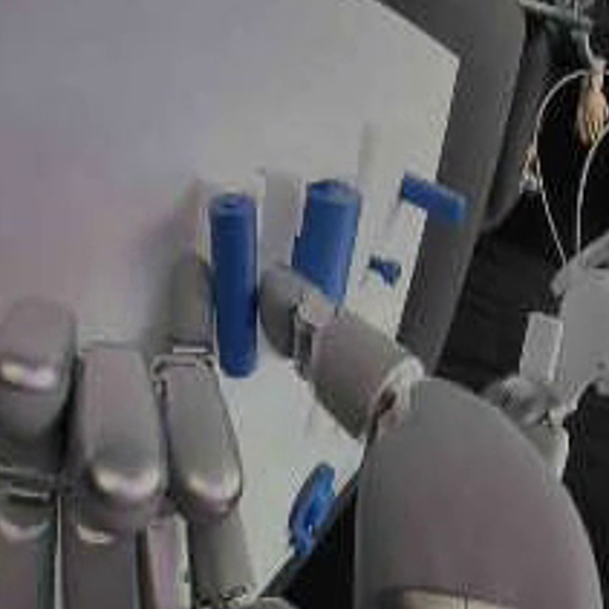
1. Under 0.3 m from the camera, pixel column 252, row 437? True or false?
True
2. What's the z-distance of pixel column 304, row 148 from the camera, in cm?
16.4 cm
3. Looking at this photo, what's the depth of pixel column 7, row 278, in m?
0.080 m
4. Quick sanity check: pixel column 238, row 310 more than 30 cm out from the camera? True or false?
False
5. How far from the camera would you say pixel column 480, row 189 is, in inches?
22.0 in
